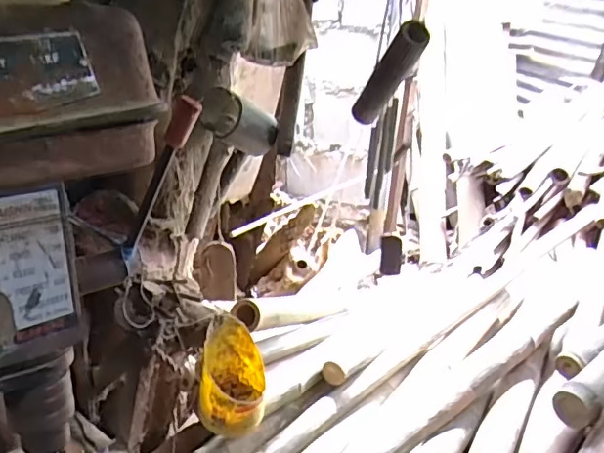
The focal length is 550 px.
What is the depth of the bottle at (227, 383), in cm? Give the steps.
Edge pixels: (236, 317), (227, 438)
True span ≈ 17.0 cm
Apparent span = sqrt((236 - 227)^2 + (438 - 317)^2) = 121 px
Distance from the camera = focal length * true span / apparent span = 550 * 17.0 / 121 = 77.3 cm
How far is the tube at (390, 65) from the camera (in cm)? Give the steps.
Edge pixels: (423, 21), (359, 123)
True span ≈ 15.6 cm
Apparent span = sqrt((423 - 359)^2 + (123 - 21)^2) = 120 px
Distance from the camera = focal length * true span / apparent span = 550 * 15.6 / 120 = 71.5 cm
